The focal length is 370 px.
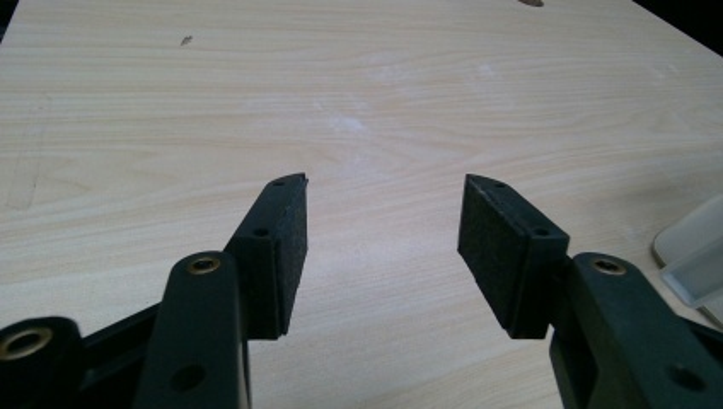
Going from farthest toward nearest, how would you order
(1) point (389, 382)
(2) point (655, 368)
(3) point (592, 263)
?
1. (1) point (389, 382)
2. (3) point (592, 263)
3. (2) point (655, 368)

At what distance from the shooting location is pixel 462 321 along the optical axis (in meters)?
0.183

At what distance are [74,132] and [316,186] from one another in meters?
0.140

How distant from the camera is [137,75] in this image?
24.8 centimetres

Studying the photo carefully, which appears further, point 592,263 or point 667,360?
point 592,263

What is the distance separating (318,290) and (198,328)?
12.2 cm

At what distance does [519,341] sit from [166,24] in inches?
13.17

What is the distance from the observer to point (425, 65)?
0.333 metres

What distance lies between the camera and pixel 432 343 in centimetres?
17.3

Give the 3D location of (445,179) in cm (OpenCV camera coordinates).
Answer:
(5.5, -1.7, 24.4)

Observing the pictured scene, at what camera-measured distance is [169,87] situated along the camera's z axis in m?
0.247

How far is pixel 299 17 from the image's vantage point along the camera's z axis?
13.47 inches

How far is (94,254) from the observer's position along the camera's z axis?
167 mm

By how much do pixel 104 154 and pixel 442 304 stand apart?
0.199 m

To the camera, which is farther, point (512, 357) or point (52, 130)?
point (52, 130)

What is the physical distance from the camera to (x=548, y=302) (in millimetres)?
80

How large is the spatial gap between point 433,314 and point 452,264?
0.033 m

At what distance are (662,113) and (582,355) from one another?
0.416 m

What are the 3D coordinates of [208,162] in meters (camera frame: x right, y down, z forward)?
(-0.088, -0.024, 0.213)

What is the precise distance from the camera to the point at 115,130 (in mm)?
215

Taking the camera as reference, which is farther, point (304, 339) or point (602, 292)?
point (304, 339)

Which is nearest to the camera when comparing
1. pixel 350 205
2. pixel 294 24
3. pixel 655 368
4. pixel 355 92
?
pixel 655 368

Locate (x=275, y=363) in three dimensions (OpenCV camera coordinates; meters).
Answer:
(-0.036, 0.066, 0.153)
